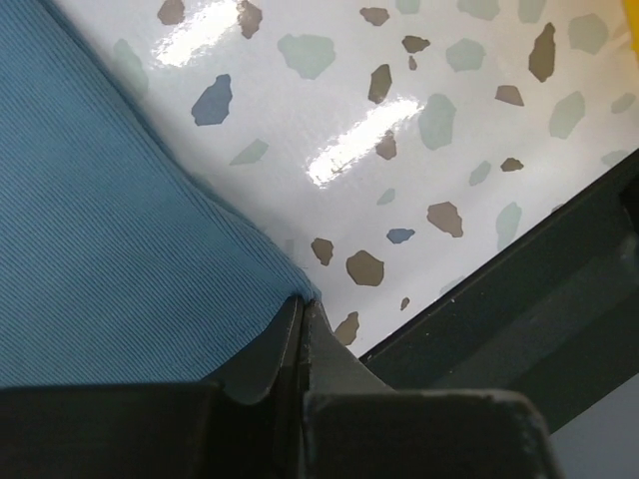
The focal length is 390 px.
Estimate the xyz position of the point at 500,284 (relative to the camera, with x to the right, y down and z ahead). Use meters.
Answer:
(0.081, 0.020, 0.181)

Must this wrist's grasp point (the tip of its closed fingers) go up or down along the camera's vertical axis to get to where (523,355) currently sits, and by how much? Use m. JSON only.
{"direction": "down", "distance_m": 0.033}

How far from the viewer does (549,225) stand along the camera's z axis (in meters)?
0.177

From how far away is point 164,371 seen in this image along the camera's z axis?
0.155 m

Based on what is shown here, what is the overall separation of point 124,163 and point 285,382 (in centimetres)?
9.8

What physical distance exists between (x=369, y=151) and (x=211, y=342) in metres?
0.099

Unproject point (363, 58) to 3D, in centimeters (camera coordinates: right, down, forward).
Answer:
(1.4, -6.7, 14.1)

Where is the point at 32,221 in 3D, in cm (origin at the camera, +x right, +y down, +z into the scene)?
(-9.8, -0.7, 12.9)

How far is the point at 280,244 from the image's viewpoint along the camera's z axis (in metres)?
0.157

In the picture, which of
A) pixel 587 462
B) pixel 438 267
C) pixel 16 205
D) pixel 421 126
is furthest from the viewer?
pixel 587 462

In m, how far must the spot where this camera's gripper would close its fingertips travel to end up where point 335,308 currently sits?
0.027

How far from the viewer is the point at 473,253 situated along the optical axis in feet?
0.575

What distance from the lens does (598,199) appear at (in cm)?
17.6

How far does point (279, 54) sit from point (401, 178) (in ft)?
0.215

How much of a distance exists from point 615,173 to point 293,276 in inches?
6.00

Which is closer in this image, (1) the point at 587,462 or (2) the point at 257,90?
(2) the point at 257,90

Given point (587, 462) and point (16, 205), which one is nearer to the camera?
point (16, 205)

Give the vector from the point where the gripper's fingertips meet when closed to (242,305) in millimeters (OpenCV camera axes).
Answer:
(-25, 0, 5)

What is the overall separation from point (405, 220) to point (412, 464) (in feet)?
0.458

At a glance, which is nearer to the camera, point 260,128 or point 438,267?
point 260,128

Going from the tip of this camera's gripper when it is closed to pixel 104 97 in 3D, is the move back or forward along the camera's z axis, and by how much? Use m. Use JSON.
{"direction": "back", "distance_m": 0.024}

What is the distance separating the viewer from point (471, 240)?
0.568 feet

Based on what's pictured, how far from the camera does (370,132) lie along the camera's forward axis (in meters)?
0.150

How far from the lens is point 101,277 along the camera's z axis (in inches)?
5.50

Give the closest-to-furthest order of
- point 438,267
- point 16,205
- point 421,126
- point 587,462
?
point 16,205 < point 421,126 < point 438,267 < point 587,462

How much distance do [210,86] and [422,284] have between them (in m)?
0.119

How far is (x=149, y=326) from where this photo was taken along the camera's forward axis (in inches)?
5.86
